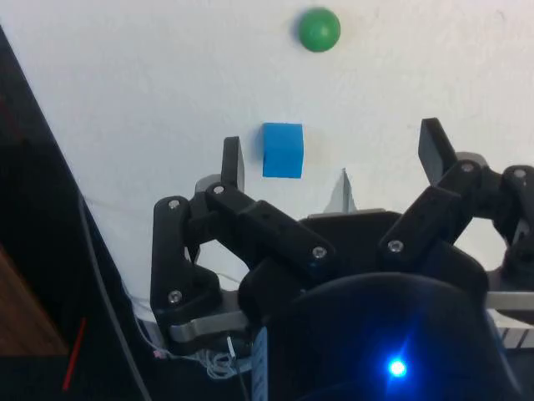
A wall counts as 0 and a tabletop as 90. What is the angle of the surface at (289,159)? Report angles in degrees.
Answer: Roughly 89 degrees.
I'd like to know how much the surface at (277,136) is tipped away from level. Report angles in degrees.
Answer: Roughly 89 degrees.
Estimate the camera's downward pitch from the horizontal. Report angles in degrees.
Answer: Roughly 45 degrees.
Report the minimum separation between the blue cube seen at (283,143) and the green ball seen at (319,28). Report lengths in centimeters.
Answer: Roughly 11.7 cm.
